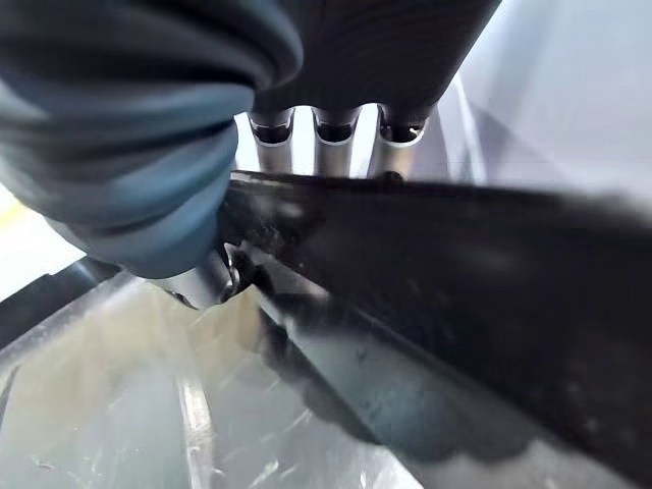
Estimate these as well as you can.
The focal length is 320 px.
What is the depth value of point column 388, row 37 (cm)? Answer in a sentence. The depth of point column 388, row 37 is 6.4 cm.
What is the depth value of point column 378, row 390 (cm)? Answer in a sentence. The depth of point column 378, row 390 is 10.1 cm.
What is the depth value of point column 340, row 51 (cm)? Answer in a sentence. The depth of point column 340, row 51 is 6.7 cm.
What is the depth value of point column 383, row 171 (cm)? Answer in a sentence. The depth of point column 383, row 171 is 12.3 cm.
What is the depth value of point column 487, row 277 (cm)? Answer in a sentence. The depth of point column 487, row 277 is 6.7 cm.
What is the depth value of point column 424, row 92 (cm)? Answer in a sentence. The depth of point column 424, row 92 is 8.1 cm.
